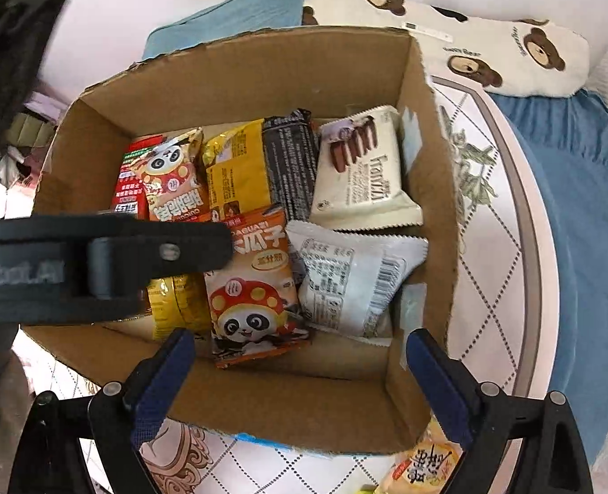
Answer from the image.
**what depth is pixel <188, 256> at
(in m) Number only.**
0.085

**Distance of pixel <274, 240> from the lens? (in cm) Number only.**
18.3

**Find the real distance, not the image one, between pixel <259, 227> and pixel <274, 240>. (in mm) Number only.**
14

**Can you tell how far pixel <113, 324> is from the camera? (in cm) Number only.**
23.3

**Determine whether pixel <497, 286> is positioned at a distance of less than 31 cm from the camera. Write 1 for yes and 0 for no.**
1

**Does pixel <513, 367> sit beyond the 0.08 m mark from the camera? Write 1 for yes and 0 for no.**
1

